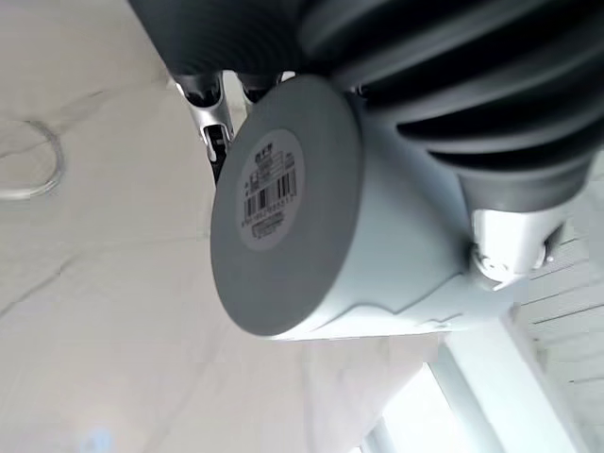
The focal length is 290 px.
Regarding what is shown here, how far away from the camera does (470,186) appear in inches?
2.61

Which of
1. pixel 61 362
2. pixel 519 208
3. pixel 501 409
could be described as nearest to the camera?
pixel 519 208

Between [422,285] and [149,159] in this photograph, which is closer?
[422,285]

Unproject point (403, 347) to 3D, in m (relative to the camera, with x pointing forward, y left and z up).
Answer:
(1.294, -0.425, -0.462)

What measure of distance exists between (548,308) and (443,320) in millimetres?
2357

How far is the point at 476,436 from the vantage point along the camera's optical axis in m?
1.879

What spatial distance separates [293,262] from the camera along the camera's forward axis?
0.077m

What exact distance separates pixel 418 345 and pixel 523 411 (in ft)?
3.408

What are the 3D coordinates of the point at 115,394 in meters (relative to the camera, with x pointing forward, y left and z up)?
(0.605, 0.397, -0.314)

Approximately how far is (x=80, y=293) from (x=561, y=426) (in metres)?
2.366

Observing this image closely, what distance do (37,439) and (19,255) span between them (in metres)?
0.363

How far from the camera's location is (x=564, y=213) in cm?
6.9

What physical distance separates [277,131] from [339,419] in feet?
3.368

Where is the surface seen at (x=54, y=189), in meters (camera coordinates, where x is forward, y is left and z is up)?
(0.711, 0.617, 0.133)

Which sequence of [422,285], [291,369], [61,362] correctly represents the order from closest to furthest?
[422,285], [61,362], [291,369]

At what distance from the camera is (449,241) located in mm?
87

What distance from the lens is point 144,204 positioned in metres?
0.838

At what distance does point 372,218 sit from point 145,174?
981mm

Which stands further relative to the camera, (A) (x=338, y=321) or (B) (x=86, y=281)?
(B) (x=86, y=281)

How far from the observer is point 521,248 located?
0.078 metres

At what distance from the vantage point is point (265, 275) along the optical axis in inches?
3.35

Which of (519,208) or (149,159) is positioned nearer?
(519,208)

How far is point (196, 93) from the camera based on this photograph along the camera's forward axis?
0.113 metres
